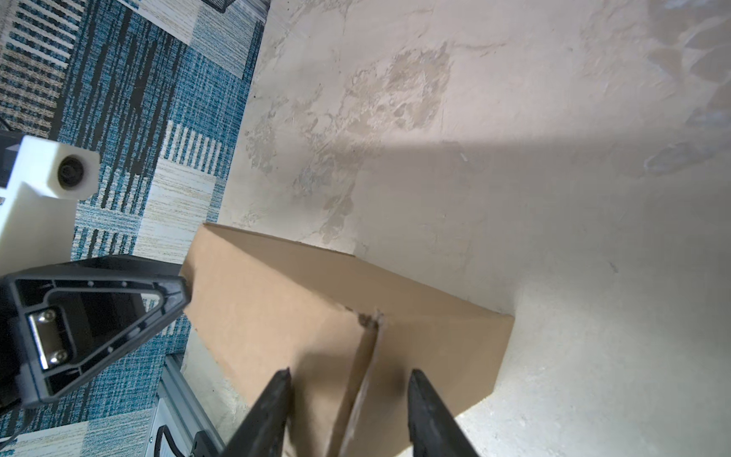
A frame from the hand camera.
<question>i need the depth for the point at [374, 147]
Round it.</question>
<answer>Looks like 30 centimeters.</answer>
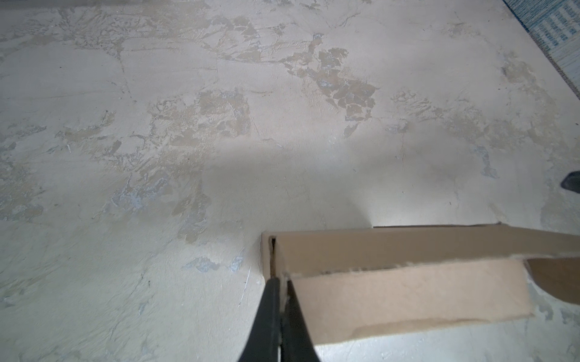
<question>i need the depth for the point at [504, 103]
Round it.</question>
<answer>Looks like 39 centimeters.</answer>
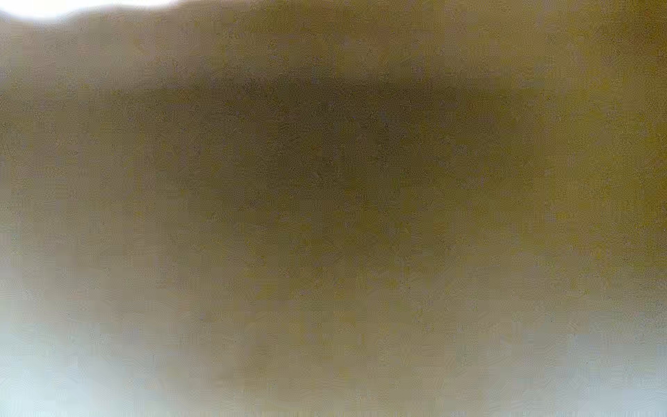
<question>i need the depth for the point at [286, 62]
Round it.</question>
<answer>Looks like 4 centimeters.</answer>
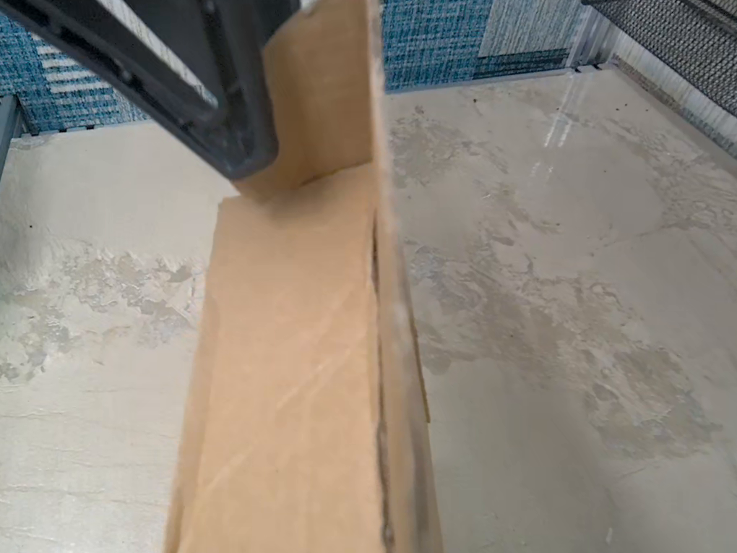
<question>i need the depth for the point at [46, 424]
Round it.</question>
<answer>Looks like 27 centimeters.</answer>
